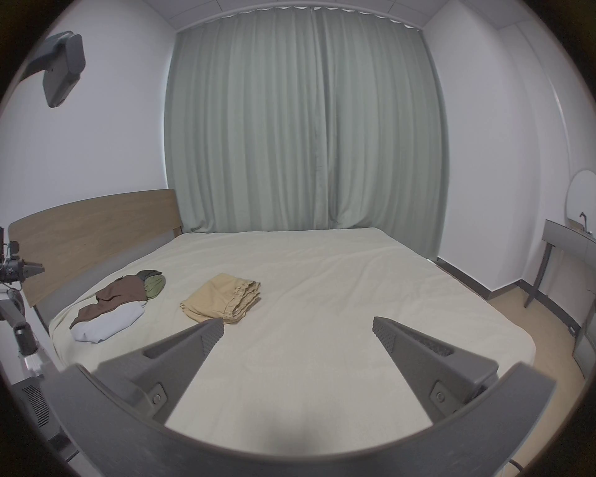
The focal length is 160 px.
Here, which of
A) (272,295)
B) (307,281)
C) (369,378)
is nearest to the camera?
(369,378)

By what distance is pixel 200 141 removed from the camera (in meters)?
1.230

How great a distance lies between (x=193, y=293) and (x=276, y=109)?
1.460 meters

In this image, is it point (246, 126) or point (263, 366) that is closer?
point (263, 366)

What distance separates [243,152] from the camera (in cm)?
128.8

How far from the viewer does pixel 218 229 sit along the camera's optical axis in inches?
59.24

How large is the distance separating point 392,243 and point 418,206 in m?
0.652

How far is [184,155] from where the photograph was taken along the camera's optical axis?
1230mm

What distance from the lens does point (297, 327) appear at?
42.4 centimetres

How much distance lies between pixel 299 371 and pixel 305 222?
1.288 m

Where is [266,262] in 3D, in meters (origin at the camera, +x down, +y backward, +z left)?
(0.123, -0.856, 0.163)

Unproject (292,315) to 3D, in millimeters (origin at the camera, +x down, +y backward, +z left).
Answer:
(234, -469, 13)

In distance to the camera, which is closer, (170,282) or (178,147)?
(170,282)

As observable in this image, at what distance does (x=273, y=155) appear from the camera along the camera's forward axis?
1283 millimetres

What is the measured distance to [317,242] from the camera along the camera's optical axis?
113.1 centimetres

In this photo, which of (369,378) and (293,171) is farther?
(293,171)

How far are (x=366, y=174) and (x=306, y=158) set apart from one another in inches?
21.36

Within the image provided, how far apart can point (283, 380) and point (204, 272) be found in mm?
655

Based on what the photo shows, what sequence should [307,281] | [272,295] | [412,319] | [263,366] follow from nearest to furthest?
1. [263,366]
2. [412,319]
3. [272,295]
4. [307,281]

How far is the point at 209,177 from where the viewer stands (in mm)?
1327

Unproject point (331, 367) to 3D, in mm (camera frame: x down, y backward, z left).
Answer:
(292, -304, -78)

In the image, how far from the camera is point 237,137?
4.018 ft

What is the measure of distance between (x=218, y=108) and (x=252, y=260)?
1.403m
